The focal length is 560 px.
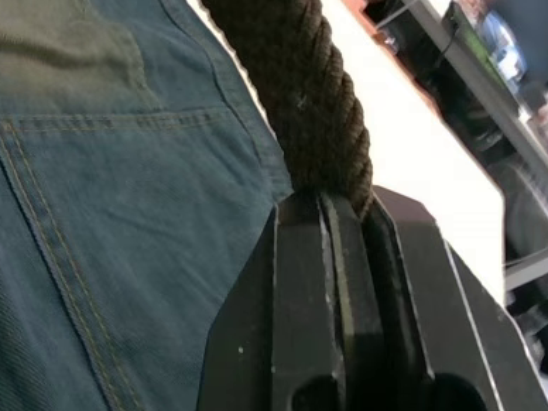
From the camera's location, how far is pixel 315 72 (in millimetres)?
80

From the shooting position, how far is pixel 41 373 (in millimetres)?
196

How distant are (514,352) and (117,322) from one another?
0.629ft

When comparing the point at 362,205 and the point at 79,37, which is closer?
the point at 362,205

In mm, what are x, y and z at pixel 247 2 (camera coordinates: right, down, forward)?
(-4, -29, 78)

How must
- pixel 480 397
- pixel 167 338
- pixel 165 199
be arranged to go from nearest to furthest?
pixel 480 397 < pixel 167 338 < pixel 165 199

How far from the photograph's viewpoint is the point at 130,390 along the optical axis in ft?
0.707

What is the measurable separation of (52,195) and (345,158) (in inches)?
7.37

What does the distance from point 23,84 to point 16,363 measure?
0.129 metres

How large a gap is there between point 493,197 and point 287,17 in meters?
0.671

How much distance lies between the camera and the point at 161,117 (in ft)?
1.024

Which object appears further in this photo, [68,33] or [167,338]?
[68,33]

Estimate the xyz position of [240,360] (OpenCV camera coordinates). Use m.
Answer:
(-0.004, 0.017, 0.062)

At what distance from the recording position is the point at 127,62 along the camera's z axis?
0.317m

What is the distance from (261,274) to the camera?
0.228 ft

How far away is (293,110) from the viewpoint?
0.274 ft

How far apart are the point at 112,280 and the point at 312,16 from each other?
0.184 metres

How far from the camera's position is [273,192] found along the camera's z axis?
345 mm

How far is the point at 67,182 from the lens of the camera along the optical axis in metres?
0.246

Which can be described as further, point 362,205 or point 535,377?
point 362,205

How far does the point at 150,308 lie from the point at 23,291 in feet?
0.173

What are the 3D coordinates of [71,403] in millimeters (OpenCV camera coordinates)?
(-69, 67, 197)

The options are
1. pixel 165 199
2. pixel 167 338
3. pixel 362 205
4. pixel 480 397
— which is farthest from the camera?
pixel 165 199
